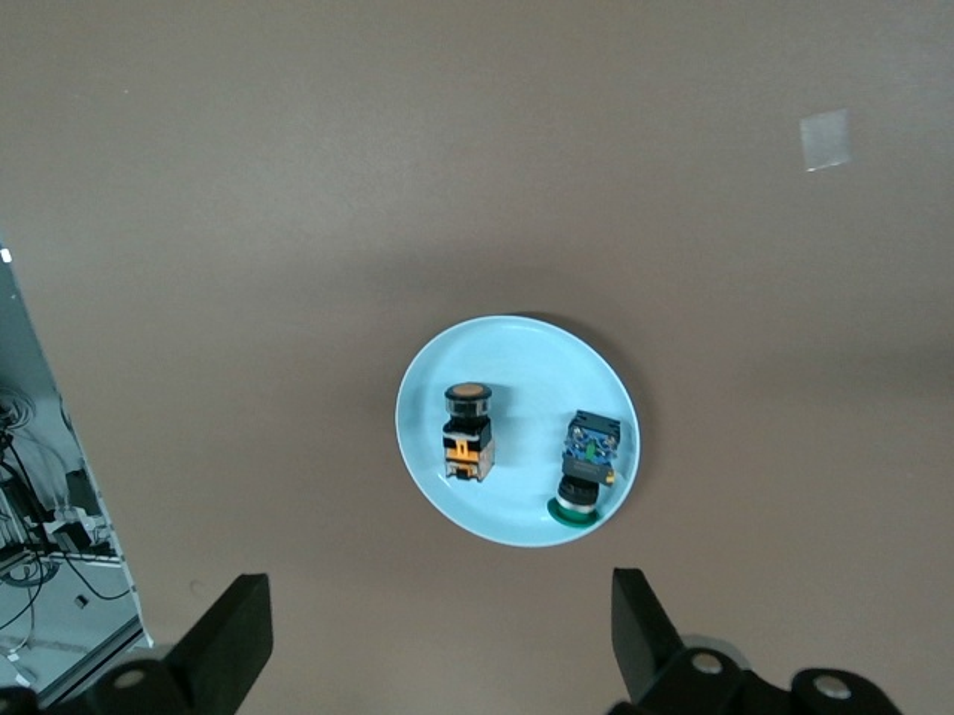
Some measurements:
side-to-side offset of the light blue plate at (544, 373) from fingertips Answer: Around 5.6 centimetres to the right.
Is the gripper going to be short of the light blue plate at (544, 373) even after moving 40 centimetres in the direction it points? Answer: No.
